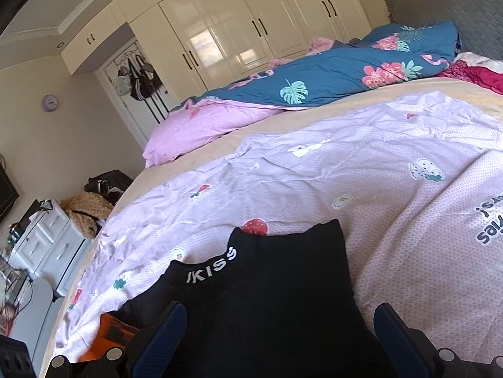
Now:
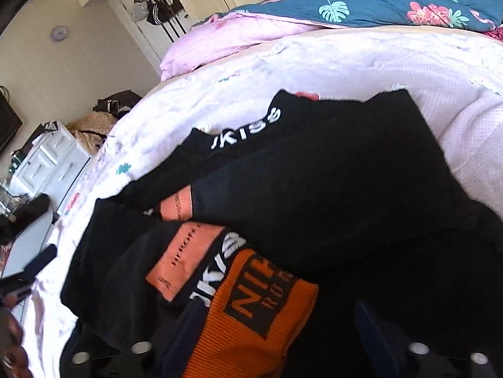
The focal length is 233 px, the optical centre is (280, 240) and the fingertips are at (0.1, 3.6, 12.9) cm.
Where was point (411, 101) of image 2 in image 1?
[340, 231]
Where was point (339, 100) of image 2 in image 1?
[283, 234]
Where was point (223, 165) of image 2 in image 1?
[196, 303]
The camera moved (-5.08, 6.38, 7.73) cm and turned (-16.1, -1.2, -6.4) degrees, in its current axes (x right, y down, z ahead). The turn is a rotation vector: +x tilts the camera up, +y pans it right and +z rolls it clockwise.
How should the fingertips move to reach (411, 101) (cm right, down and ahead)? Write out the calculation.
Match in image 1: (340, 231)
Lens distortion: too large to triangulate
Estimated depth ≈ 17.1 cm
Right of the camera ≈ 12.9 cm
Down from the camera ≈ -13.6 cm
From the fingertips = (right, down, depth) − fingertips = (12.9, -13.6, 17.1) − (0.1, 3.6, 12.9) = (12.8, -17.2, 4.2) cm
Between the fingers? no
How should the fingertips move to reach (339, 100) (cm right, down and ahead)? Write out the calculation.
Match in image 1: (283, 234)
Lens distortion: too large to triangulate
Estimated depth ≈ 21.9 cm
Right of the camera ≈ 6.6 cm
Down from the camera ≈ -15.5 cm
From the fingertips = (right, down, depth) − fingertips = (6.6, -15.5, 21.9) − (0.1, 3.6, 12.9) = (6.5, -19.1, 9.0) cm
Between the fingers? no
